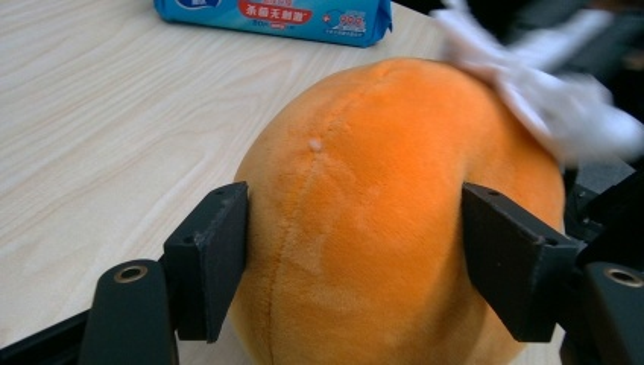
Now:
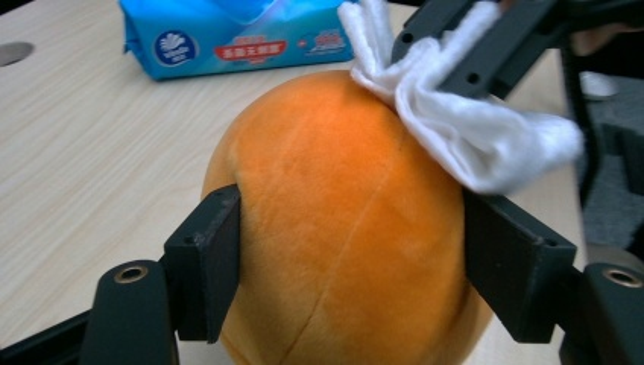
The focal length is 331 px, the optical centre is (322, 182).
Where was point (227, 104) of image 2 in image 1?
[241, 60]
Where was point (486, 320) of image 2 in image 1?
hidden
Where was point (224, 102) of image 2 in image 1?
[238, 58]
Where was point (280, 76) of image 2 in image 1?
[297, 46]
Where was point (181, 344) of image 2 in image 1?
hidden
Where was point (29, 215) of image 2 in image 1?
[9, 127]
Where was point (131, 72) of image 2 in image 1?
[138, 6]
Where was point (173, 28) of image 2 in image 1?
out of view
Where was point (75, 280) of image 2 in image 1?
[64, 204]
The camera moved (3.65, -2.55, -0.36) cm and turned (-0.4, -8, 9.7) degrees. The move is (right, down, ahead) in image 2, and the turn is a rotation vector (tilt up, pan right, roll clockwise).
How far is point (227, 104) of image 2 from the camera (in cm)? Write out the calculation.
Match in image 1: (241, 60)
Lens distortion: small
With the camera's turn undone = (241, 60) rotated by (0.4, 8, -9.7) degrees = (269, 72)
Shift in x = 269 − 227 = 42 px
Pixels from centre = 269 − 322 = -53 px
Depth = (focal length × move right − pixels from centre × move ahead) / shift = (331 × 3.65 − (-53) × (-0.36)) / 42 = (1208.15 − 19.08) / 42 = 1189.07 / 42 = 28.3 cm
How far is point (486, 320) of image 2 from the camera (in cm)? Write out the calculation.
Match in image 1: hidden, so can't triangulate
Depth by eye ≈ 9.4 cm
